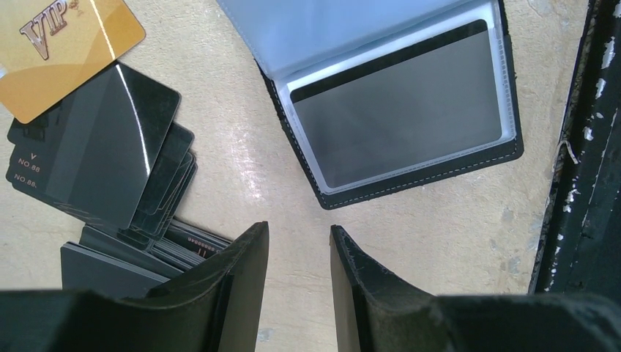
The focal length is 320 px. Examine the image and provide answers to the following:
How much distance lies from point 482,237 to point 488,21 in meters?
0.113

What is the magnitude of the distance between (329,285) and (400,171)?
9.6 cm

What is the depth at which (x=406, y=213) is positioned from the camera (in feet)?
0.577

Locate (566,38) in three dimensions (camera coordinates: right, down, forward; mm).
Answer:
(104, -58, 129)

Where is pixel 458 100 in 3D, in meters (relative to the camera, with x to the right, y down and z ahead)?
(0.062, -0.034, 0.137)

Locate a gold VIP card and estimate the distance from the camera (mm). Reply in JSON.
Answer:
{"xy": [67, 44], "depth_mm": 150}

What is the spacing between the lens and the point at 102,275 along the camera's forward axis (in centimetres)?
19.8

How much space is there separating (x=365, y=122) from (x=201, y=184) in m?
0.102

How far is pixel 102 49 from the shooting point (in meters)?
0.151

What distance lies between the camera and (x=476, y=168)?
0.155m

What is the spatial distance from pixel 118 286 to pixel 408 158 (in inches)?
7.71

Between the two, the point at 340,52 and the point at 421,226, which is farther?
the point at 421,226

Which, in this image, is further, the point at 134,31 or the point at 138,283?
the point at 138,283

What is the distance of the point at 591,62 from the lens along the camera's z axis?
0.431 ft

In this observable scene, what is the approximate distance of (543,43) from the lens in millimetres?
131

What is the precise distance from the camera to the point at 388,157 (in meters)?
0.153

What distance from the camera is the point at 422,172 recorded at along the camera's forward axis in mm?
157
